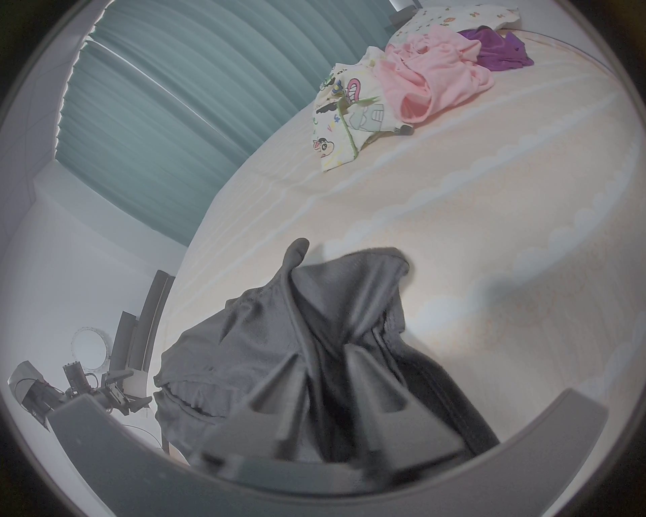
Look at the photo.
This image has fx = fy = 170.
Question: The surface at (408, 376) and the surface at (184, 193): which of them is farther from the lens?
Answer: The surface at (184, 193).

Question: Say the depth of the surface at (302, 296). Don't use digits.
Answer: Five inches.

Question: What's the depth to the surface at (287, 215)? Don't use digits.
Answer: Nine inches.

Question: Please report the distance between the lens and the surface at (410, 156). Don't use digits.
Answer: Six inches.

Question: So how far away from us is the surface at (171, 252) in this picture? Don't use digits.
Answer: Seventy-one inches.

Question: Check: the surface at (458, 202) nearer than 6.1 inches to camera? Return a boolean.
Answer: True

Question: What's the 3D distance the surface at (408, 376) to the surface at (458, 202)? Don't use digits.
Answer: Five inches.

